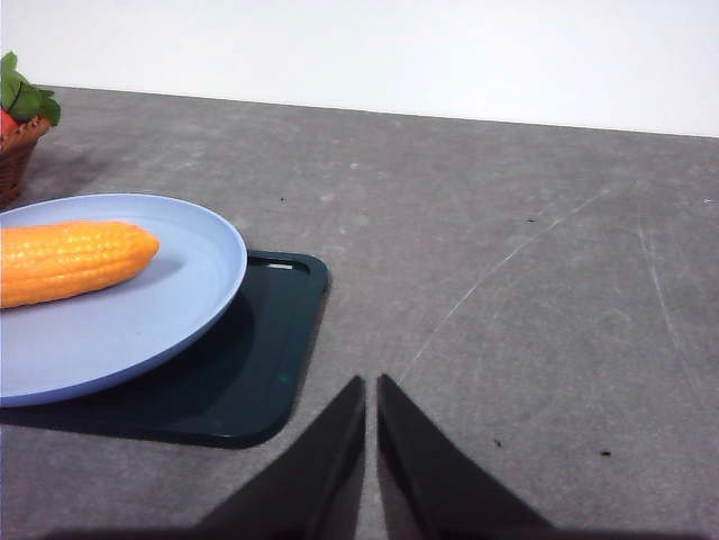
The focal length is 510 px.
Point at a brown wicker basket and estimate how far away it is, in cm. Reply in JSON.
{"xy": [16, 145], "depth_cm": 38.2}
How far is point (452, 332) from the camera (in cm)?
31.3
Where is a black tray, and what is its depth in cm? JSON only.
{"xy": [226, 393], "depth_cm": 26.1}
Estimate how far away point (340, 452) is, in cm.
8.3
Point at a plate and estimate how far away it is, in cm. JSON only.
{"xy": [71, 348], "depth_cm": 27.9}
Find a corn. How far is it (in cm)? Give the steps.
Position in the image: (65, 259)
Edge pixels: (73, 220), (81, 293)
Apparent span = sqrt((81 - 73)**2 + (293 - 220)**2) = 73 px
Actual span ~ 4.4 cm
Depth = focal length * actual span / apparent span = 510 * 4.4 / 73 = 30.7 cm
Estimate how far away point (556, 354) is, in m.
0.30
